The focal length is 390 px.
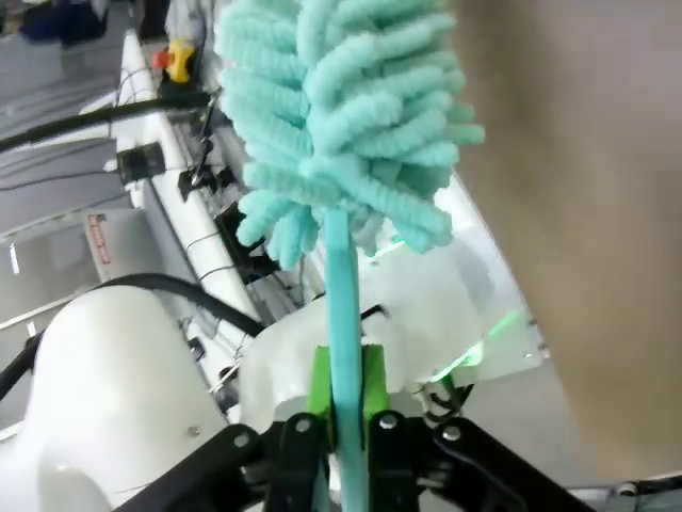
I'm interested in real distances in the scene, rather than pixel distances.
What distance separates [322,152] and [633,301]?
7.43 inches

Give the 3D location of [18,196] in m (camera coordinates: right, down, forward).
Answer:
(-2.832, -0.591, 2.494)

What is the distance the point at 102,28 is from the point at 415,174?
3144mm

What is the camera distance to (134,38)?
0.779 meters

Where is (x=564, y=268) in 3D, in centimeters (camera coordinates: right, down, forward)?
(12.9, 0.2, 19.8)

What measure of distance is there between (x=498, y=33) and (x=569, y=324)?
0.177m

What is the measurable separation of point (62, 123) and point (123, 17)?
2.804 m

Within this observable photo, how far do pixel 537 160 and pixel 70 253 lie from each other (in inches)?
141.94

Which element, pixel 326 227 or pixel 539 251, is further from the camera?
pixel 539 251

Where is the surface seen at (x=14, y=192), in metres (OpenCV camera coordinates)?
(-2.874, -0.629, 2.468)

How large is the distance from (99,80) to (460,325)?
14.552 feet

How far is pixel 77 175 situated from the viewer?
9.322 ft

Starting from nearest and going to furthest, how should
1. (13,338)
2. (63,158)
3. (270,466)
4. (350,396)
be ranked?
(270,466), (350,396), (13,338), (63,158)

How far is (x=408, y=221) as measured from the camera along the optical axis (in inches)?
3.97

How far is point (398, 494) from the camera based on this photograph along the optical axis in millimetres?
72

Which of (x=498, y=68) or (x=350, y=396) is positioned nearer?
(x=350, y=396)

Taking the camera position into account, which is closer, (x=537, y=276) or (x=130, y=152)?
(x=537, y=276)

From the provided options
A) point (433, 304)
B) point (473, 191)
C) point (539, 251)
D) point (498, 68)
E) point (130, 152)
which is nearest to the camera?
point (498, 68)

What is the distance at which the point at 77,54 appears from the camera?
283.5cm

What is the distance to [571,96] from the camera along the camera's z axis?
6.40 inches

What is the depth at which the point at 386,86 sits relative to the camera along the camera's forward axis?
0.090 m

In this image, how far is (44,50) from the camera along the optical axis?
2.504 metres

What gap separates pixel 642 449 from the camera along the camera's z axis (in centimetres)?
17.7
